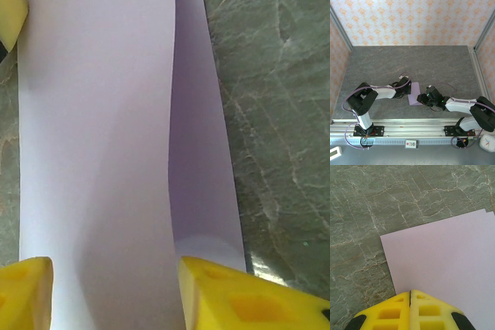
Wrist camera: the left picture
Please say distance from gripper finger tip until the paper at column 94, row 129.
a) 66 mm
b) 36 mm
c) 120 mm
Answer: a) 66 mm
